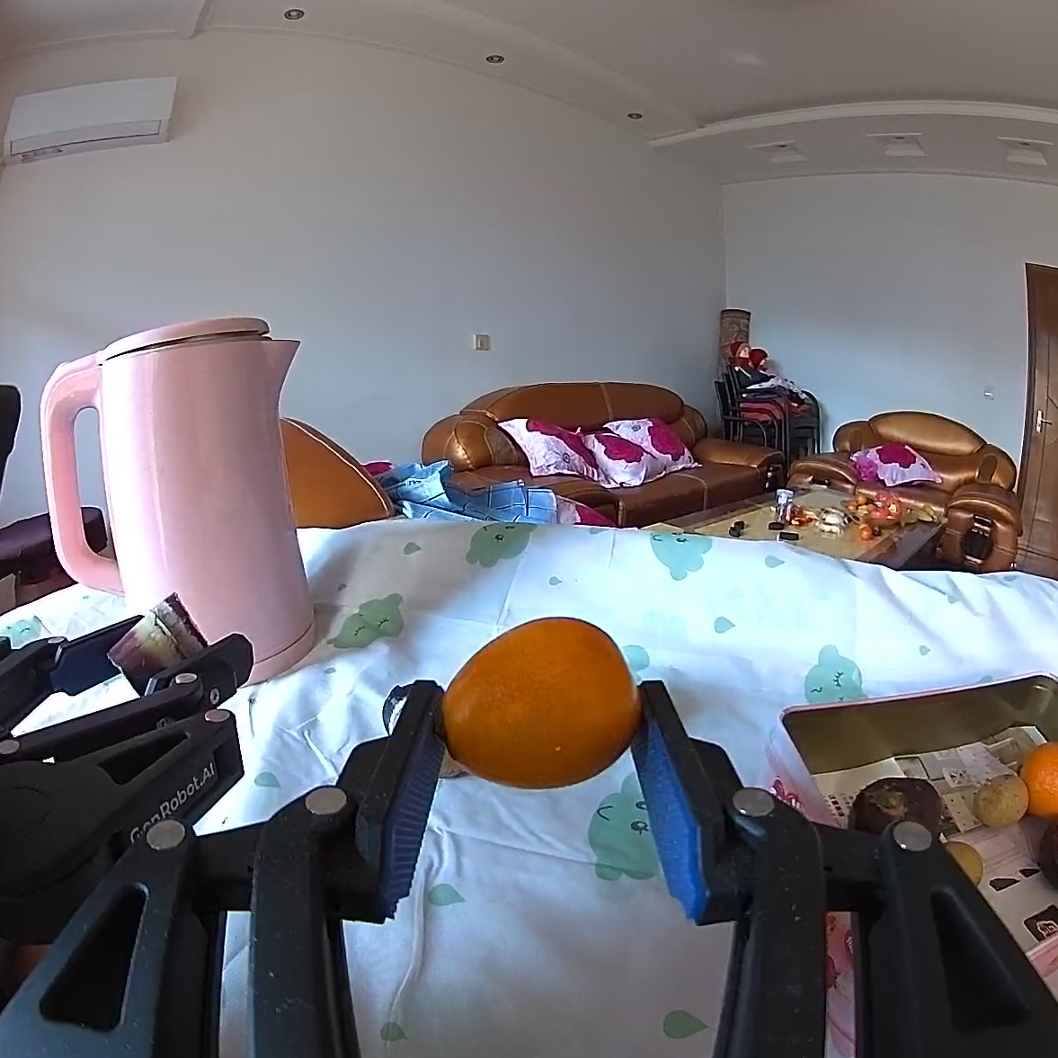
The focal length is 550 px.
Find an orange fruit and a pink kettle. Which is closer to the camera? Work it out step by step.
Orange fruit: pixel (539, 710), depth ~ 9.8 cm
Pink kettle: pixel (185, 397), depth ~ 26.6 cm
Comparison: 9.8 < 26.6
Closer: orange fruit
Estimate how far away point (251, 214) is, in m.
1.913
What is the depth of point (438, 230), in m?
2.541
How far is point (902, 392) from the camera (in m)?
3.328
